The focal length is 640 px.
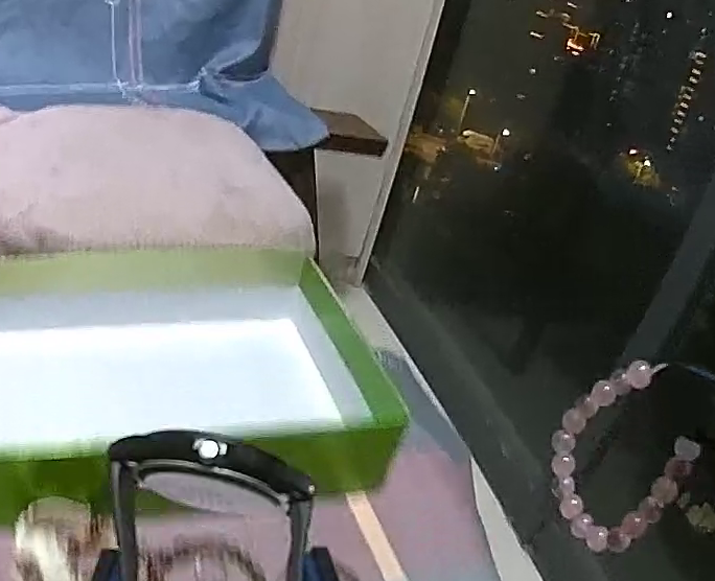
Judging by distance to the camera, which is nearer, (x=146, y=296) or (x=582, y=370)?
(x=146, y=296)

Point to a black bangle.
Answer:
(211,451)

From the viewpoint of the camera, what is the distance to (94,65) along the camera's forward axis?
98.6 cm

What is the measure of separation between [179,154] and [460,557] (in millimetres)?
497

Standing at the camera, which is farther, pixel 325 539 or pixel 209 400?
pixel 209 400

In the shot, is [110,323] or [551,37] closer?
[110,323]

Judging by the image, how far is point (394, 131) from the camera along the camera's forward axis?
1384mm

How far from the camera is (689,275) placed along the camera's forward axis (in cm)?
77.8

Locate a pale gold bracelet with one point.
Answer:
(48, 553)

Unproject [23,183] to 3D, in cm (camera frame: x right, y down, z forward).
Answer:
(-29.8, -10.9, 52.7)

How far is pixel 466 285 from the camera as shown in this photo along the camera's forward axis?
128.5 cm

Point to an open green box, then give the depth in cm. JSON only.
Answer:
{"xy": [22, 481], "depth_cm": 30.0}

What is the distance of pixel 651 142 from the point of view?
2.874 feet

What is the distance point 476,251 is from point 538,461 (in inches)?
16.76

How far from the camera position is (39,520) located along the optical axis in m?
0.296

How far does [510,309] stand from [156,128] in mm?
710

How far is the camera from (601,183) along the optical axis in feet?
3.185

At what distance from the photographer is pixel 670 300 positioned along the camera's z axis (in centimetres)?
80.6

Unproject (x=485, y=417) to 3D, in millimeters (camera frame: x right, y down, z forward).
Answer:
(246, 229, 1180)

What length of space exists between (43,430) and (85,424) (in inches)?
1.18
